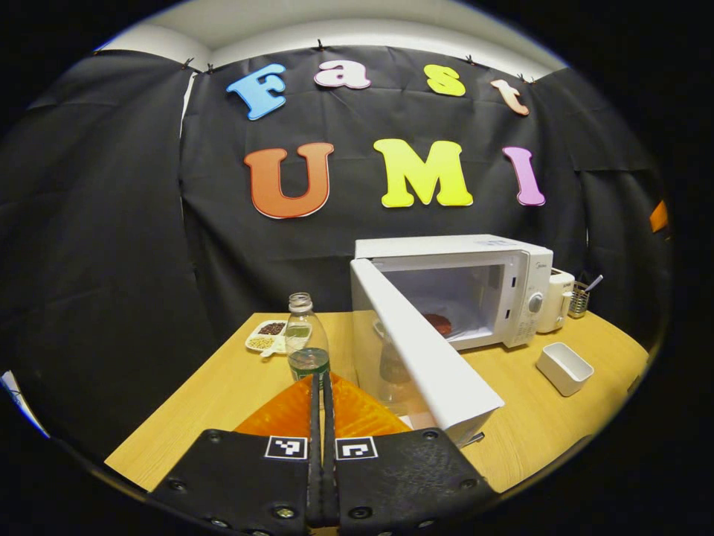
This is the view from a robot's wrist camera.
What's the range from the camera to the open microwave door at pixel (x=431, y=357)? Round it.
5 inches

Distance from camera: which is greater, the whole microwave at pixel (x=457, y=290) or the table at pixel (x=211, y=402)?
the whole microwave

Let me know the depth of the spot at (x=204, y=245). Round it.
28 inches

